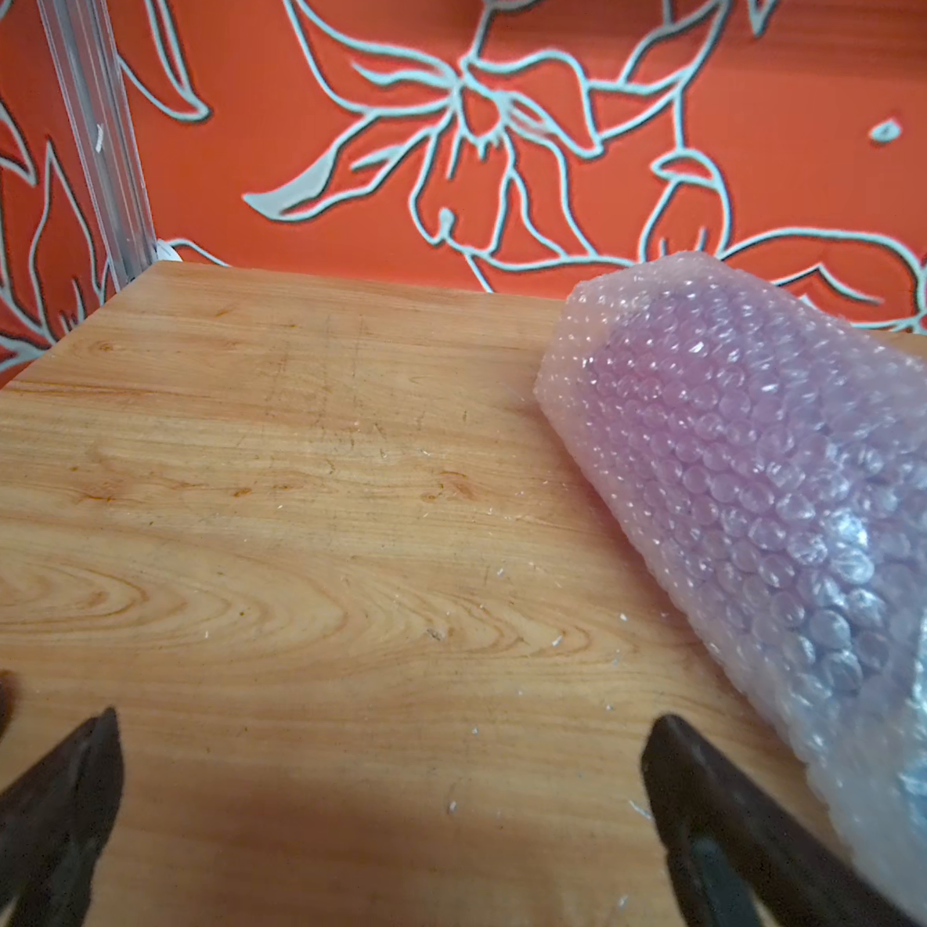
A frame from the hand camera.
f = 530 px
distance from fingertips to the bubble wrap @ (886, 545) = 14.9 cm
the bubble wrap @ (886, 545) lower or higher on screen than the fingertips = higher
